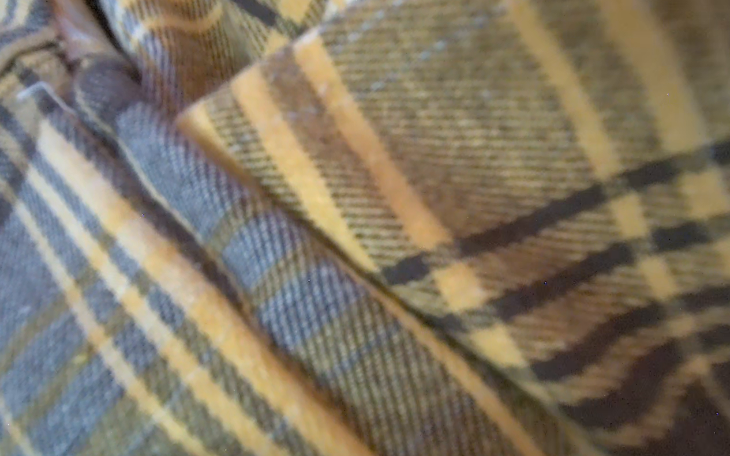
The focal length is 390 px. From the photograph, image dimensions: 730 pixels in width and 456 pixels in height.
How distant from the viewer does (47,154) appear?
2.60 inches

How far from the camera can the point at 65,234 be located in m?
0.063

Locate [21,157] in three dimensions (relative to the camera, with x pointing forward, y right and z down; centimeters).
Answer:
(6.8, -6.3, -1.2)

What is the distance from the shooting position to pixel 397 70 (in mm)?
53

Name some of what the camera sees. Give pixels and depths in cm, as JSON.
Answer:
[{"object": "plaid shirt", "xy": [349, 258], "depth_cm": 5.9}]

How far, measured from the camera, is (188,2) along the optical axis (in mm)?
75

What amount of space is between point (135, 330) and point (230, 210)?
24mm

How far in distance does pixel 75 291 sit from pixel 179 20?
5.1 centimetres

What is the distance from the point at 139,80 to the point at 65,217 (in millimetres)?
27

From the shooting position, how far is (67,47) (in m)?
0.076

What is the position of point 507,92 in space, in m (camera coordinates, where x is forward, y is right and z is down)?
(0.051, 0.018, -0.016)

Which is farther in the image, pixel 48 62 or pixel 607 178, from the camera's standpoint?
pixel 48 62

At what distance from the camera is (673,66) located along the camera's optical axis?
0.048 m

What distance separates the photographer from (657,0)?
0.152 feet

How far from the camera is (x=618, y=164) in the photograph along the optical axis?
5.1cm
